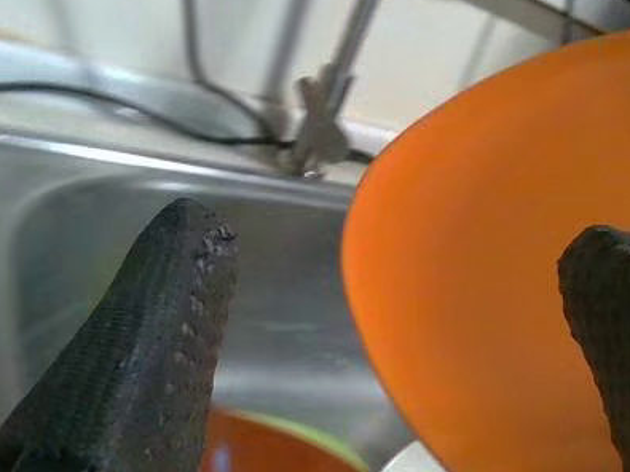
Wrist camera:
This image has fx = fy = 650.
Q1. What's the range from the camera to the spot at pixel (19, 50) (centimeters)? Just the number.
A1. 42.6

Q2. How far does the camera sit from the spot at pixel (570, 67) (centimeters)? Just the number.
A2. 27.6

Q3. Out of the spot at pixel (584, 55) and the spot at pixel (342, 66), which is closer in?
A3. spot at pixel (584, 55)

